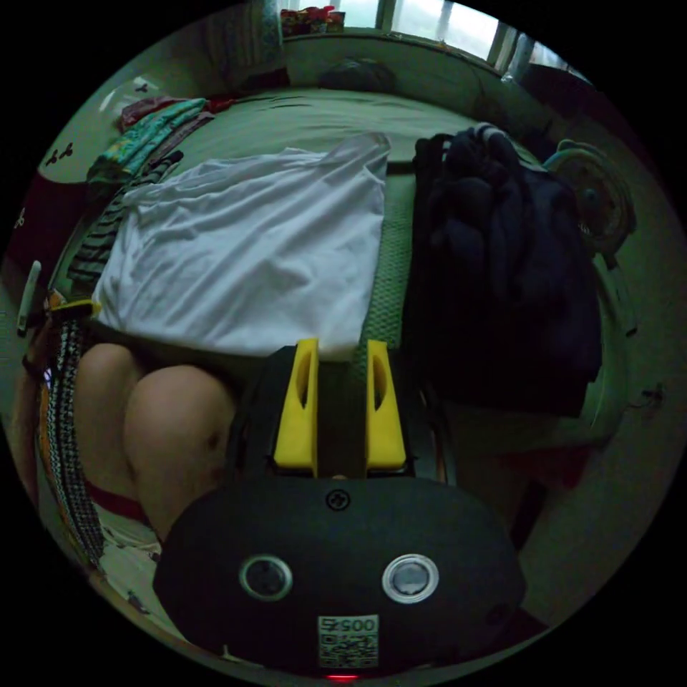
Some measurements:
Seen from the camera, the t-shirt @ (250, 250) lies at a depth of 22 cm.
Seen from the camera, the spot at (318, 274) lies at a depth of 21 cm.
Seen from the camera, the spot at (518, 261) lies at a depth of 8 cm.
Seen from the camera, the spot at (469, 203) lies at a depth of 10 cm.
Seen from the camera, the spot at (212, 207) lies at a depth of 23 cm.
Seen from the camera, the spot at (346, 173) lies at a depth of 23 cm.
